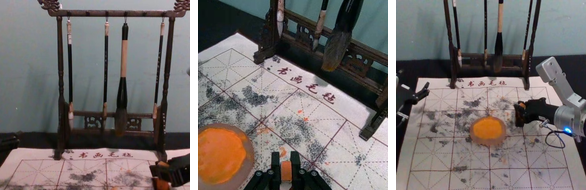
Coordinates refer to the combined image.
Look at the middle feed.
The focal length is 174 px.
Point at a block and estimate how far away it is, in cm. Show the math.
Pixel: (285, 170)
Opposite edges: (286, 161), (286, 181)
Size in the image = 181 - 161 = 20 px
True size ≈ 1.7 cm
Depth = focal length × true size / size in the image = 174 × 1.7 / 20 = 14.8 cm
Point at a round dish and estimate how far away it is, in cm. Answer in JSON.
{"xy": [250, 160], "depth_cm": 22.7}
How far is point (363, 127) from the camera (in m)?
0.276
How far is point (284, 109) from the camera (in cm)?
29.5
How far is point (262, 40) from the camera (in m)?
0.347
